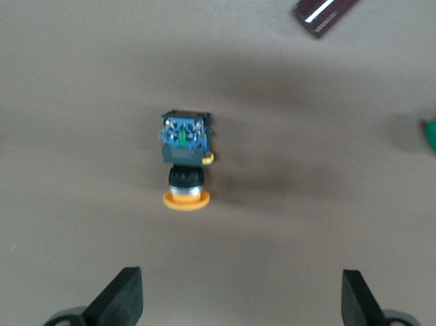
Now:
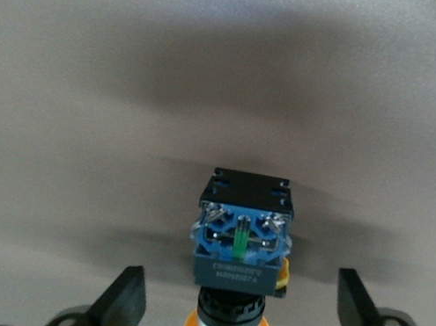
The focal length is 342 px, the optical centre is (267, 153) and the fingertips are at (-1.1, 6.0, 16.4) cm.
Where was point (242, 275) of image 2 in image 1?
[184, 154]
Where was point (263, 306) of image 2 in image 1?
[203, 177]
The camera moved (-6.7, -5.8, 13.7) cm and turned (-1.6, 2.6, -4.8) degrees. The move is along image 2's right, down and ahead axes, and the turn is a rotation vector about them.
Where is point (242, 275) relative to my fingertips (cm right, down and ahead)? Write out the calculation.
Match in image 1: (184, 154)
Lens distortion: small
Corrected for the turn = (184, 154) rotated by (1.6, -2.6, 4.8) degrees = (168, 137)
Shift in y = 137 - 275 = -138 px
Pixels from centre = 137 - 153 = -16 px
Depth = (focal length · move down - pixels from centre · move ahead) / shift = (342 · (-5.8) - (-16) · 13.7) / (-138) = (-1983.6 - (-219.2)) / (-138) = -1764.4 / (-138) = 12.8 cm
Right of the camera = (x - centre x) · depth / focal length = (242 - 267) · 12.8 / 342 = -0.9 cm
Down from the camera = (y - centre y) · depth / focal length = (275 - 153) · 12.8 / 342 = 4.6 cm
Offset = (right, down, depth) - fingertips = (-0.9, 4.6, 12.8) - (-1.1, 6.0, 16.4) = (0.2, -1.4, -3.6) cm
Between the fingers? maybe
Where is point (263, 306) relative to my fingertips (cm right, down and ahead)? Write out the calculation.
Match in image 1: (203, 177)
Lens distortion: small
Corrected for the turn = (203, 177) rotated by (1.6, -2.6, 4.8) degrees = (185, 161)
Shift in y = 161 - 306 = -145 px
Pixels from centre = 161 - 153 = 8 px
Depth = (focal length · move down - pixels from centre · move ahead) / shift = (342 · (-5.8) - 8 · 13.7) / (-145) = (-1983.6 - 109.6) / (-145) = -2093.2 / (-145) = 14.4 cm
Right of the camera = (x - centre x) · depth / focal length = (263 - 267) · 14.4 / 342 = -0.2 cm
Down from the camera = (y - centre y) · depth / focal length = (306 - 153) · 14.4 / 342 = 6.4 cm
Offset = (right, down, depth) - fingertips = (-0.2, 6.4, 14.4) - (-1.1, 6.0, 16.4) = (0.9, 0.4, -2.0) cm
Between the fingers? yes
